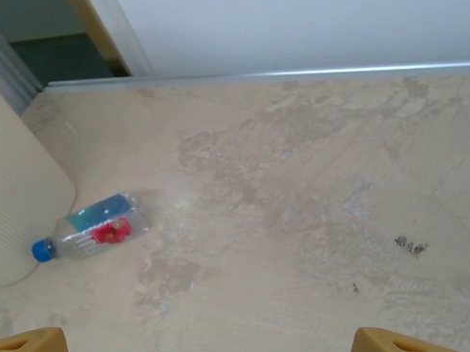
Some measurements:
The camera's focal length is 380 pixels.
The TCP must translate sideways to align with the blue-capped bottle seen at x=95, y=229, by 15.2 cm left.
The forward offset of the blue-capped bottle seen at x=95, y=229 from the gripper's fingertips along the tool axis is 36.1 cm.
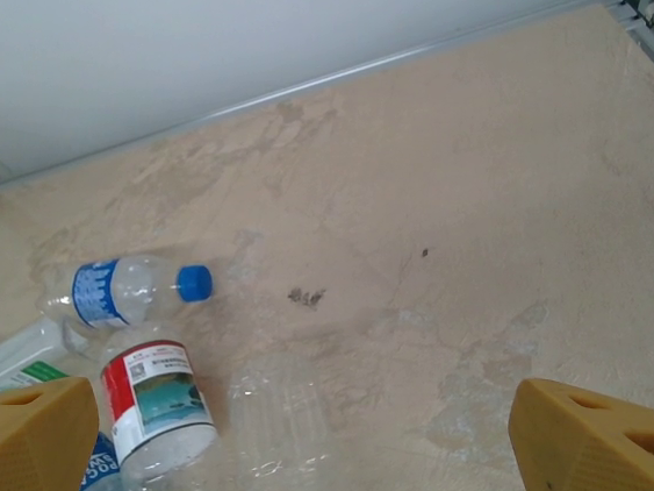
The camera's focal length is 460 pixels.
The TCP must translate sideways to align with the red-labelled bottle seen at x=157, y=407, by 9.2 cm left.
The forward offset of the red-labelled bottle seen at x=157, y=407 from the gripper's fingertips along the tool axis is 13.7 cm.
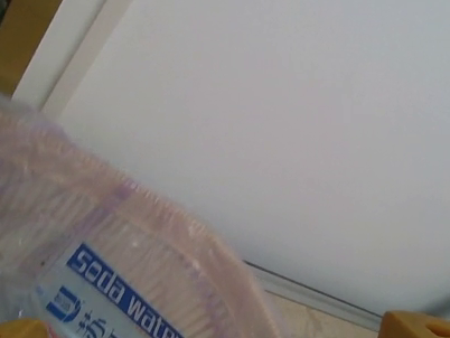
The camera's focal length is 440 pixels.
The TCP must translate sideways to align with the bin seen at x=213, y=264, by 0.2 cm right.
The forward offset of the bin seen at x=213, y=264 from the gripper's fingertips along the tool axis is 13.0 cm.
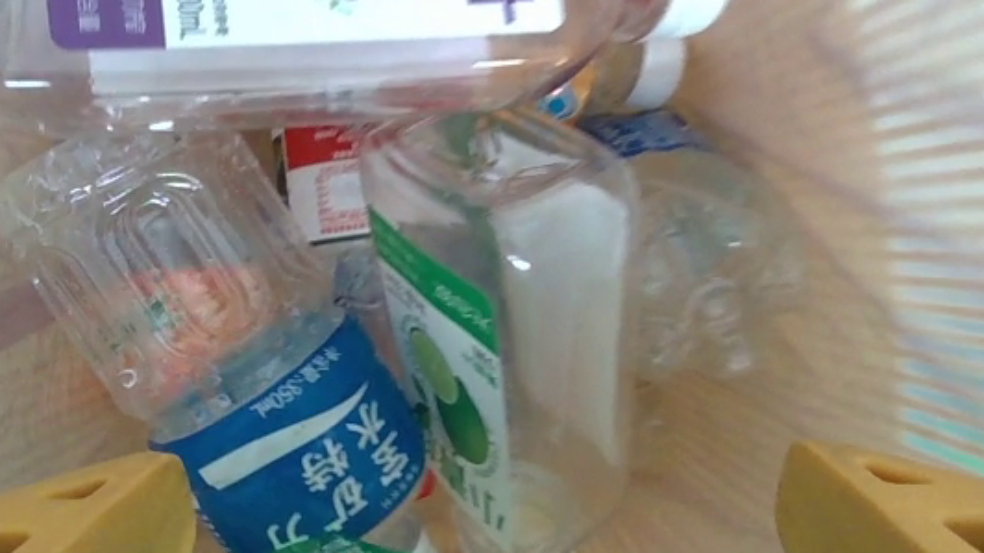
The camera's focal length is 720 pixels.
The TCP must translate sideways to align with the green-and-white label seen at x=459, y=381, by 0.4 cm left.
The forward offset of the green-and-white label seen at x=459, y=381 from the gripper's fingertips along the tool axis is 7.0 cm.
